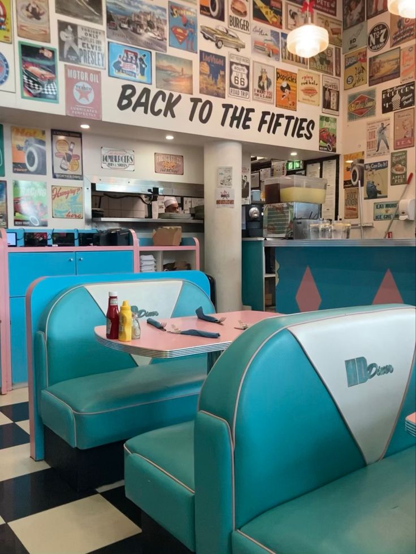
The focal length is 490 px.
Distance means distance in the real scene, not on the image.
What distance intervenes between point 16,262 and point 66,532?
9.39 feet

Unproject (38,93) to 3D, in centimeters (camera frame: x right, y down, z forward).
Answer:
(-165, -179, 473)

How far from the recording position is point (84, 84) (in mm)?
5000

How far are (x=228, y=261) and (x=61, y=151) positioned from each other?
2.42m

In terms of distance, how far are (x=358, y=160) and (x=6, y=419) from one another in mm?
5683

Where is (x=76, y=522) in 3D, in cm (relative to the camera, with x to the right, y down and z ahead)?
(-60, 111, 219)

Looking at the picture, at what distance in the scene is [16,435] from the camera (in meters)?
3.25

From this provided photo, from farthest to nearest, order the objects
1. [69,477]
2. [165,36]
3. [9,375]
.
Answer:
1. [165,36]
2. [9,375]
3. [69,477]

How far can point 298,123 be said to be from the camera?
6.67 m

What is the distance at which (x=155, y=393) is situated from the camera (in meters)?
2.58

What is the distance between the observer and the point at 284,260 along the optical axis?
4.20m

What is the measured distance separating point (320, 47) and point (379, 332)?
3763 millimetres

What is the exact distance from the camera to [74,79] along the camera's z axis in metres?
4.94

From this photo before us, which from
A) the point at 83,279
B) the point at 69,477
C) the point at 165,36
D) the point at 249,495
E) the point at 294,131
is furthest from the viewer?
the point at 294,131

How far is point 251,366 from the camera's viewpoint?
4.35 ft

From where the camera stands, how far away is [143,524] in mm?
1848

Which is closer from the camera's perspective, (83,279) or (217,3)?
(83,279)

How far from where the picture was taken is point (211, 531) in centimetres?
136

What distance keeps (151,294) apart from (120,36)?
11.5ft

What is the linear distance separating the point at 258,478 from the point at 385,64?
6.65 metres

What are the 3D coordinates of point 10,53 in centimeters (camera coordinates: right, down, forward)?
(-187, -212, 459)

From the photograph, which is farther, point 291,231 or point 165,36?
point 165,36
